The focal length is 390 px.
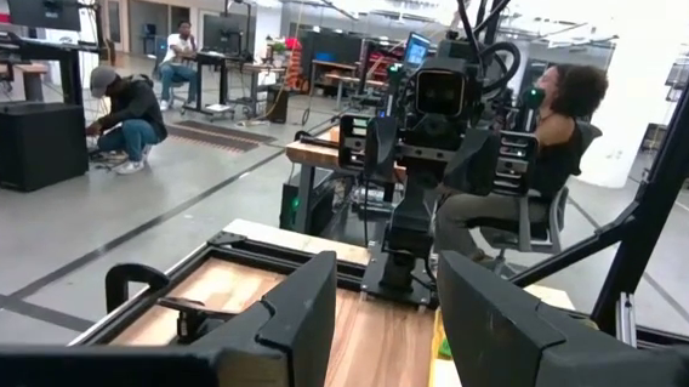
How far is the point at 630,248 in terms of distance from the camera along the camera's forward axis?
608 mm

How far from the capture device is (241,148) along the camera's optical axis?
482.5 cm

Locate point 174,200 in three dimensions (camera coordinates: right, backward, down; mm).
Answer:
(-1358, -3172, 59)

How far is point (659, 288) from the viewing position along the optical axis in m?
2.849

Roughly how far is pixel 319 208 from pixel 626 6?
444.0 cm

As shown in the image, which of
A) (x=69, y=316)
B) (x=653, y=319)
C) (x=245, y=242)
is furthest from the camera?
(x=653, y=319)

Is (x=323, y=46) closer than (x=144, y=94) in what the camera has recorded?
No

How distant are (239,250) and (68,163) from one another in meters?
3.233

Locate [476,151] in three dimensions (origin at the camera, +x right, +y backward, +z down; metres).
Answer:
(0.119, -0.351, -0.038)

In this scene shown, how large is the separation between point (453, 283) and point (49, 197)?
3.626m

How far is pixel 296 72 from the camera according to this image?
5.506 m

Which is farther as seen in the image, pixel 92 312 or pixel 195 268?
pixel 92 312

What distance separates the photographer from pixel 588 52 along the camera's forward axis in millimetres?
4596

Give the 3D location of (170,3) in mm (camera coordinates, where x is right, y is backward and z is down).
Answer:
(-2353, -5414, -2578)

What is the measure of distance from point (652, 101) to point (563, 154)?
12.594 feet

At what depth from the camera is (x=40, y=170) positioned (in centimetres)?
304.3

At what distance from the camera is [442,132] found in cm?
38.5

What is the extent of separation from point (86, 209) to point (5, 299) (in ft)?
3.520

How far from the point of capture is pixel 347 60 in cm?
532.9

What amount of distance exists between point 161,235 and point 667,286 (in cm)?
372.4

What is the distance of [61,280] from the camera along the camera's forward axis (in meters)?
2.056

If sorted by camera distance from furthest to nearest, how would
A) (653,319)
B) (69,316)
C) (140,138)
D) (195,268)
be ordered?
(140,138) → (653,319) → (69,316) → (195,268)

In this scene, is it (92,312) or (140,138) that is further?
(140,138)
